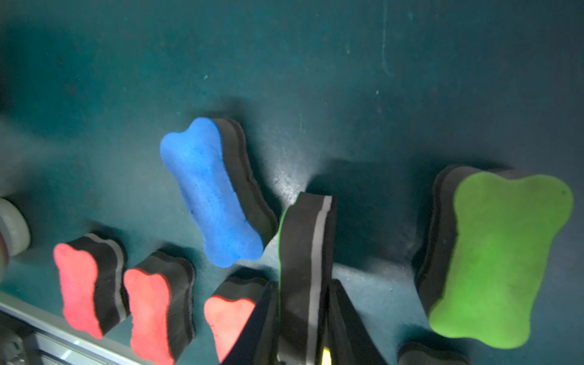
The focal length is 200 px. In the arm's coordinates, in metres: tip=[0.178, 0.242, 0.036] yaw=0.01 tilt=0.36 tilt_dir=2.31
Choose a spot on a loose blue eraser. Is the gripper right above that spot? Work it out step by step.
Loose blue eraser: at (211, 193)
Going straight down, the gripper lands at: (306, 297)
Error right in the picture: about -0.052 m
Error up in the picture: about 0.041 m
Picture right, in the arm's axes = (cos(yaw), sin(yaw)) = (cos(0.01), sin(0.01)) = (1.000, 0.010)
Picture up, in the arm's axes = (-sin(yaw), cos(yaw)) = (-0.010, 1.000)
Move = error right * picture right + error up * picture up = -0.052 * (1.000, 0.010) + 0.041 * (-0.010, 1.000) = (-0.052, 0.040) m
Goal = tip + move = (0.178, 0.242) + (-0.052, 0.040) = (0.126, 0.282) m
Length of the move = sqrt((-0.052)^2 + 0.040^2) = 0.066 m
Lined up (within 0.02 m)? 0.066 >= 0.02, so no
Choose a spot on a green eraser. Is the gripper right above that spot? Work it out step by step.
Green eraser: at (305, 240)
Going straight down, the gripper lands at: (306, 297)
Error right in the picture: about 0.000 m
Error up in the picture: about 0.029 m
Picture right, in the arm's axes = (cos(yaw), sin(yaw)) = (cos(0.01), sin(0.01)) = (1.000, 0.010)
Picture up, in the arm's axes = (-sin(yaw), cos(yaw)) = (-0.010, 1.000)
Move = error right * picture right + error up * picture up = 0.000 * (1.000, 0.010) + 0.029 * (-0.010, 1.000) = (0.000, 0.029) m
Goal = tip + move = (0.178, 0.242) + (0.000, 0.029) = (0.178, 0.271) m
Length of the move = sqrt(0.000^2 + 0.029^2) = 0.029 m
Lined up (within 0.02 m)? 0.029 >= 0.02, so no
